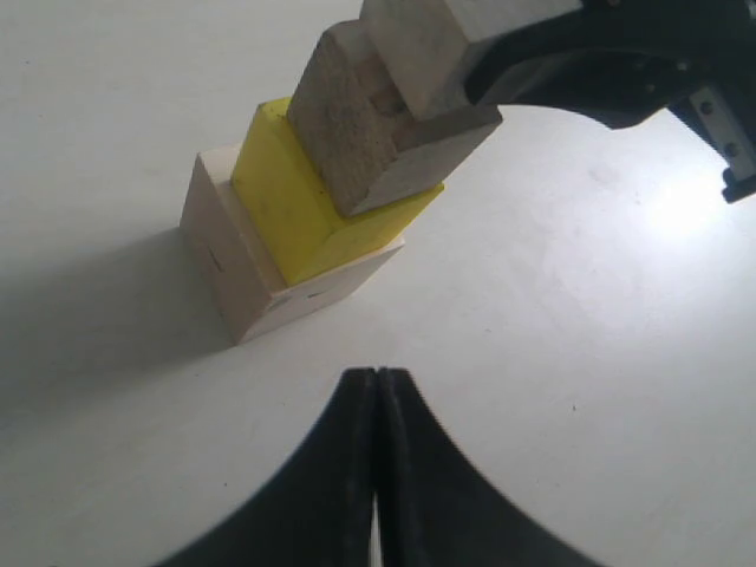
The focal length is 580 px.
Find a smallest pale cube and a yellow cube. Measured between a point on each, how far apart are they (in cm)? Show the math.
Smallest pale cube: pixel (255, 300), depth ~ 27.8 cm
Yellow cube: pixel (311, 241), depth ~ 23.3 cm
Difference across the image ~ 4.2 cm
Depth difference = 27.8 - 23.3 = 4.5 cm
Straight-line distance = sqrt(difference across the image**2 + depth difference**2) = sqrt(4.2**2 + 4.5**2) = 6.2 cm
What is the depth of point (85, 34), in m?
0.367
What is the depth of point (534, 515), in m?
0.357
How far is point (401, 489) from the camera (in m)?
0.075
